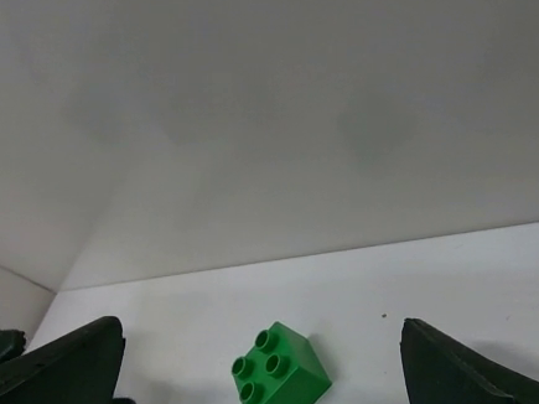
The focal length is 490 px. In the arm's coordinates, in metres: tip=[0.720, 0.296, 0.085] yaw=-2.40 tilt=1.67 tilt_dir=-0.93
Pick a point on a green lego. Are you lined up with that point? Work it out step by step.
Green lego: pixel (280, 377)
Spot straight below the gripper: (372, 401)
Gap right in the picture ≈ -0.027 m
Gap up in the picture ≈ 0.015 m
Picture right, in the arm's axes = (cos(yaw), sin(yaw)) = (cos(-2.40), sin(-2.40)) = (-0.737, -0.675)
Picture up, in the arm's axes = (-sin(yaw), cos(yaw)) = (0.675, -0.737)
Move = gap right × picture right + gap up × picture up = -0.027 × (-0.737, -0.675) + 0.015 × (0.675, -0.737) = (0.030, 0.007) m
Goal = tip + move = (0.720, 0.296) + (0.030, 0.007) = (0.750, 0.303) m
Distance to move = √(0.030² + 0.007²) = 0.031 m
Lined up (within 0.02 m)? 0.031 ≥ 0.02, so no
